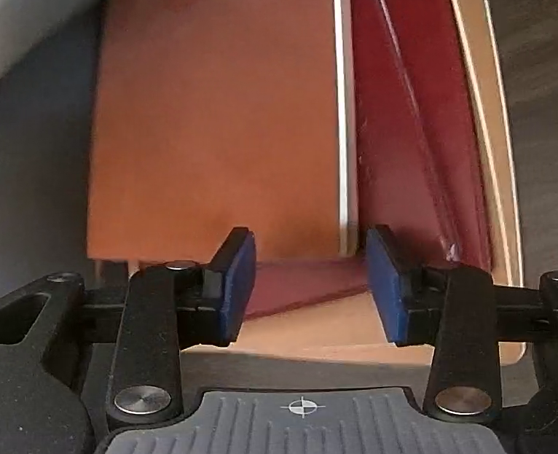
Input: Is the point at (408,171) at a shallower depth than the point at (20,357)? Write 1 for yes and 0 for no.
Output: 0
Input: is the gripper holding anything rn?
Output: It doesn't look like it's holding anything; the fingers are apart with nothing clamped between them.
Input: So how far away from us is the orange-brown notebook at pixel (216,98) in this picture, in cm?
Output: 17.7 centimetres
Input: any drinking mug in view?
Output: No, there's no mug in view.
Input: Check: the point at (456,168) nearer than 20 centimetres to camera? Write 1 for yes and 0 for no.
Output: 1
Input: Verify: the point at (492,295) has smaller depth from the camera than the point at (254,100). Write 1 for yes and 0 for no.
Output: 1
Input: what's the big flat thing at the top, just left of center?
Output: It's an orange-brown item that looks like a notebook or book, with a pale edge along its right side.
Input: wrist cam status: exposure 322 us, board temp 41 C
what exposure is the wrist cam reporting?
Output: 322 us
